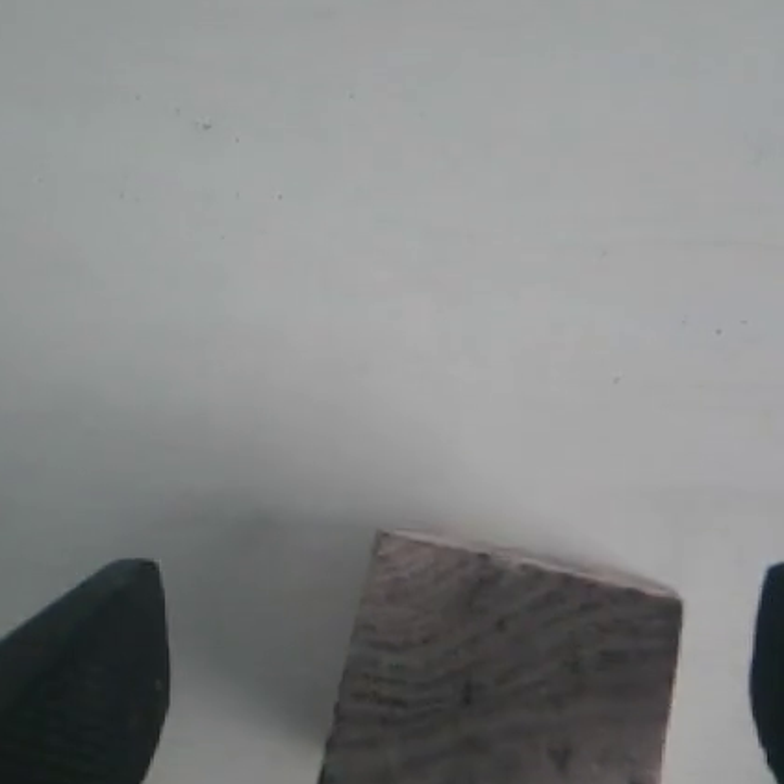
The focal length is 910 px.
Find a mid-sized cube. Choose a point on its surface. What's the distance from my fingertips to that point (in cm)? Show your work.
Where the fingertips would meet: pixel (455, 617), depth ≈ 12.0 cm
Mid-sized cube: pixel (501, 714), depth ≈ 13.2 cm
Forward = object depth − fingertip depth = 13.2 − 12.0 = 1.2 cm
Right of the fingertips ≈ 0.7 cm
Down from the fingertips ≈ 1.7 cm
Distance = √(forward² + right² + down²) = √(1.2² + 0.7² + 1.7²) = 2.2 cm
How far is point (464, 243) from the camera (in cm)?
20.1
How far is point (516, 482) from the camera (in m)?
0.189
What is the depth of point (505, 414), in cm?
19.2
